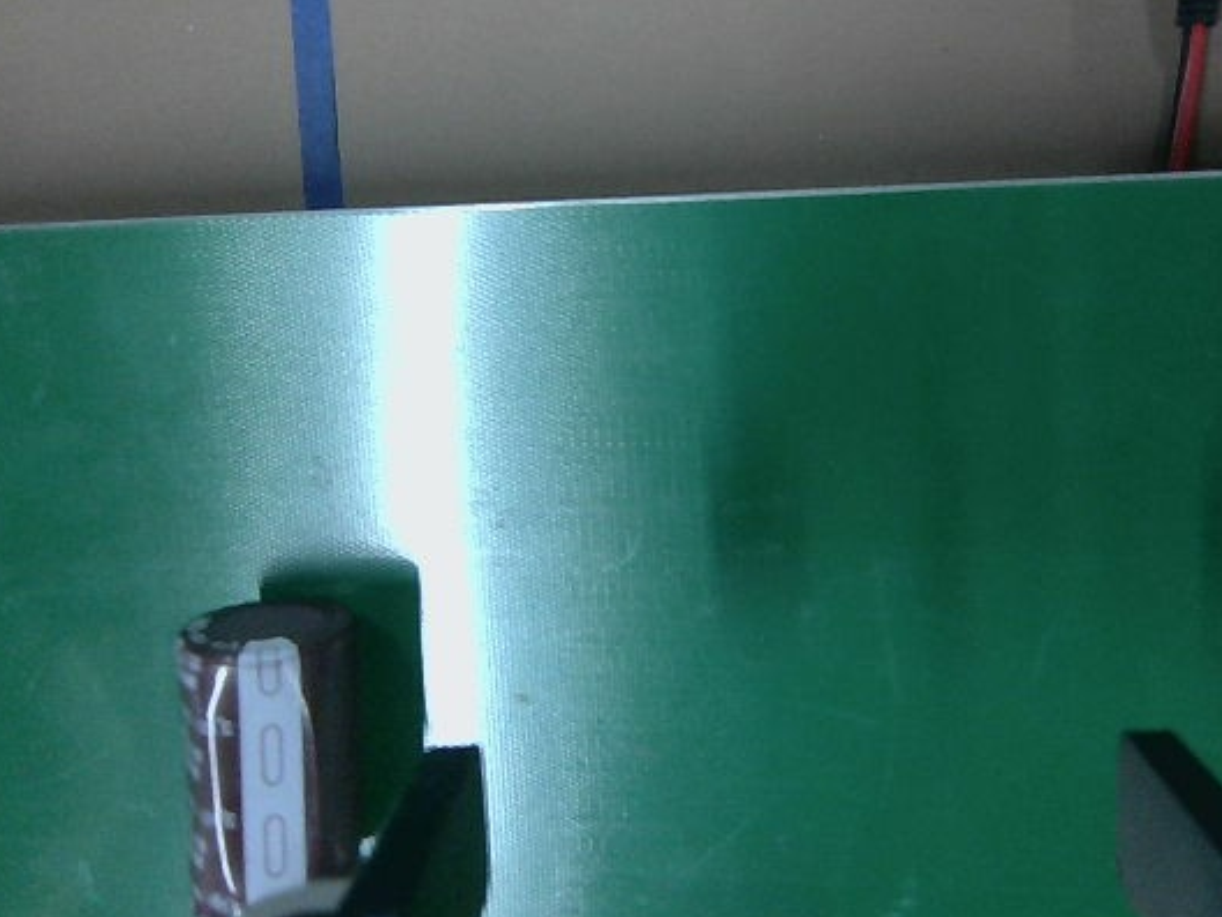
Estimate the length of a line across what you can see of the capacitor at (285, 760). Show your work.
Actual size: about 3.0 cm
Edge pixels: (186, 766), (355, 756)
Size in the image = sqrt((355 - 186)^2 + (766 - 756)^2) = 169 px
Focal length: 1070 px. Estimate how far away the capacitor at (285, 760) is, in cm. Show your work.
Distance from the camera = focal length * actual size / size in the image = 1070 * 3.0 / 169 = 19.0 cm
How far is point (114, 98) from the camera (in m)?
0.269
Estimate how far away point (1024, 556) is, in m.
0.188
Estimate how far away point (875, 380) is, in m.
0.187
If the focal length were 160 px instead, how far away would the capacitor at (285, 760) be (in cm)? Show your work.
Distance from the camera = focal length * actual size / size in the image = 160 * 3.0 / 169 = 2.8 cm
